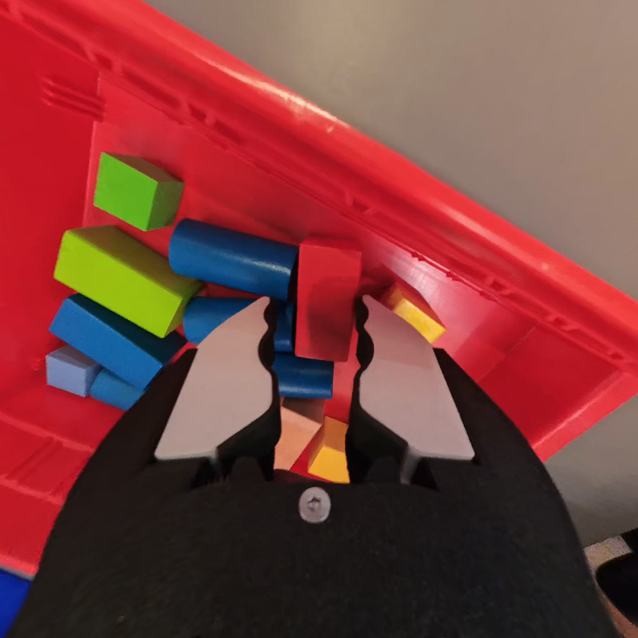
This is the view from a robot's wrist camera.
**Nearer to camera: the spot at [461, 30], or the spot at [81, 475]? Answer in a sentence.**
Looking at the spot at [461, 30] and the spot at [81, 475], what sits nearer the lens is the spot at [81, 475].

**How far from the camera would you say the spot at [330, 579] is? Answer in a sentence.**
The distance from the camera to the spot at [330, 579] comes out to 41 mm.

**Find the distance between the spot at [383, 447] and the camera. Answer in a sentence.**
From where the picture was taken, the spot at [383, 447] is about 68 mm away.

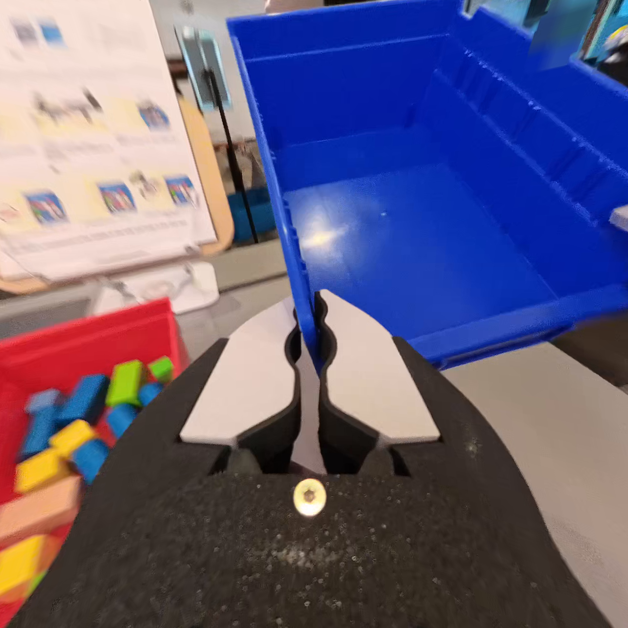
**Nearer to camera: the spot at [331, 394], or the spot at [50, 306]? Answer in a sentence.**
Looking at the spot at [331, 394] and the spot at [50, 306], what sits nearer the lens is the spot at [331, 394].

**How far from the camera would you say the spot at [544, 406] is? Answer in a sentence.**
The distance from the camera to the spot at [544, 406] comes out to 325 mm.

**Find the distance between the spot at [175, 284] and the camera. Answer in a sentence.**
From where the picture was taken, the spot at [175, 284] is about 555 mm away.

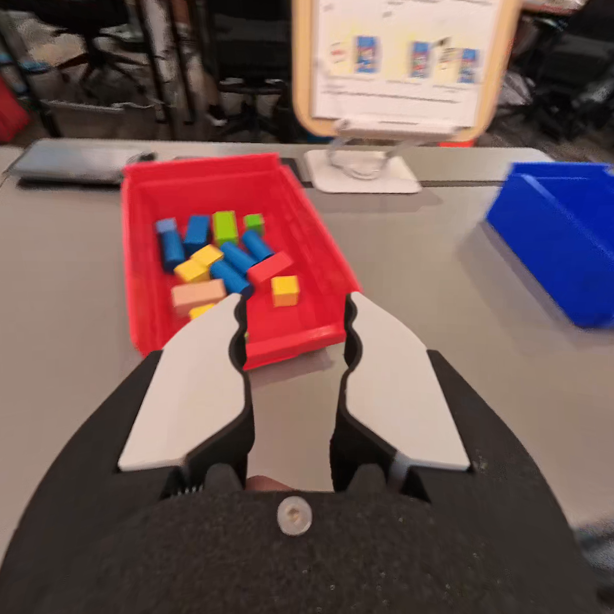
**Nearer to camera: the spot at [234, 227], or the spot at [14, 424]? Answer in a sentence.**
Looking at the spot at [234, 227] and the spot at [14, 424], what sits nearer the lens is the spot at [14, 424].

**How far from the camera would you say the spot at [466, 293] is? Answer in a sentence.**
The distance from the camera to the spot at [466, 293] comes out to 454 mm.

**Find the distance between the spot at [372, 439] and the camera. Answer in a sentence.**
From where the picture was taken, the spot at [372, 439] is about 65 mm away.

